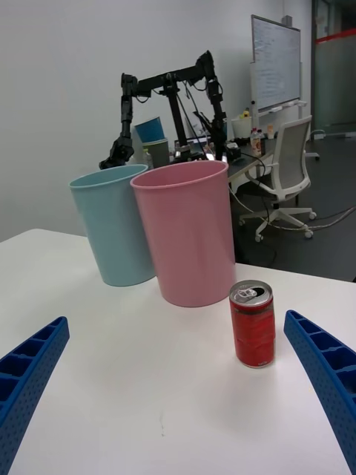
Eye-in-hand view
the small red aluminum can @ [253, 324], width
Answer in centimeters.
roughly 5.1 cm
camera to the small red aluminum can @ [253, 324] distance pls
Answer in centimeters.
Around 34.0 cm.
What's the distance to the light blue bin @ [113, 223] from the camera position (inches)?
Maybe 21.6 in.
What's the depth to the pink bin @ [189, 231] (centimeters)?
The depth is 44.5 cm.
